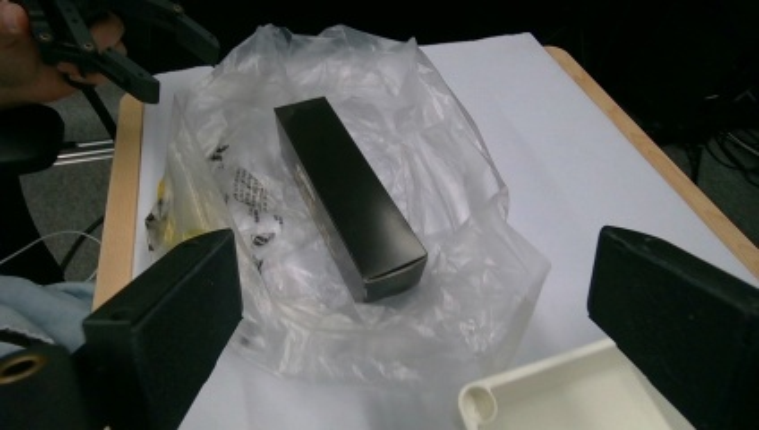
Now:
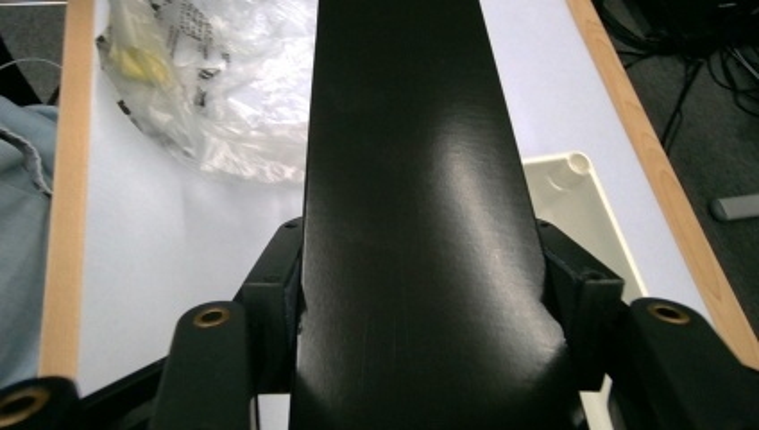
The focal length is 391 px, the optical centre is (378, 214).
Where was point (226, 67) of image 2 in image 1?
[280, 229]
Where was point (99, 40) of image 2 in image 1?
[148, 218]
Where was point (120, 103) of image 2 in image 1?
hidden
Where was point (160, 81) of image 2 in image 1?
hidden
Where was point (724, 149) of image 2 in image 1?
[756, 228]
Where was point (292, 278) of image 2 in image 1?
on the gripper
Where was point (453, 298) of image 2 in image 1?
out of view
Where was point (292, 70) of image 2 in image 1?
hidden
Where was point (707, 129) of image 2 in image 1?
[731, 210]
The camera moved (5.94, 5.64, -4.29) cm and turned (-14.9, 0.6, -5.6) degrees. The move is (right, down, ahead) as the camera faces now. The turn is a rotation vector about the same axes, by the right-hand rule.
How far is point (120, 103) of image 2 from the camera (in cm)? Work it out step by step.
Match in image 1: hidden, so can't triangulate
Depth ~ 30.9 cm
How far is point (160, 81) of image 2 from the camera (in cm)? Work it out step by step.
Match in image 1: hidden, so can't triangulate
Depth ~ 27.4 cm
